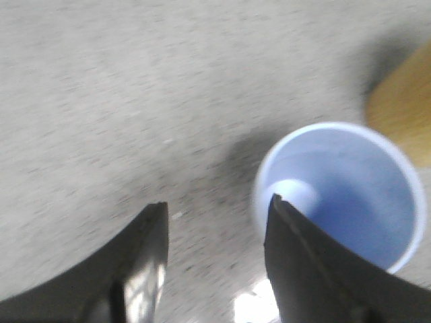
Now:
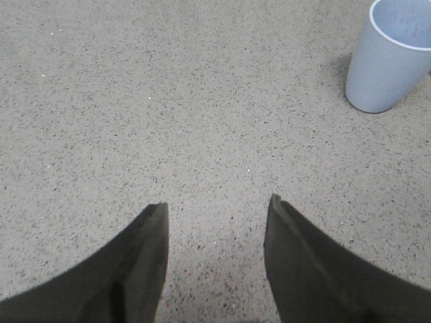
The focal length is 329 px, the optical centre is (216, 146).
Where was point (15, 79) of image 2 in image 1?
out of view
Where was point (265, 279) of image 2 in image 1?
out of view
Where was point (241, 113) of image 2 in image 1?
hidden
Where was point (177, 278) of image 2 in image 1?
out of view
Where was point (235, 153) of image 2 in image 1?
out of view
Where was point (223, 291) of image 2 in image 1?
out of view
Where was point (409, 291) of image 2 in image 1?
on the gripper
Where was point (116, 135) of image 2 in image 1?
out of view
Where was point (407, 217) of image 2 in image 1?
out of view
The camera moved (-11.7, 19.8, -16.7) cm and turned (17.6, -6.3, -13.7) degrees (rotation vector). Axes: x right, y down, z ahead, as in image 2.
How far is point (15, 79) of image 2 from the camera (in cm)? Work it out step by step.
In image 1: out of view, so can't triangulate
Depth ~ 39.9 cm
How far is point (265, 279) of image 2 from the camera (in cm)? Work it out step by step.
In image 1: out of view, so can't triangulate
Depth ~ 28.2 cm
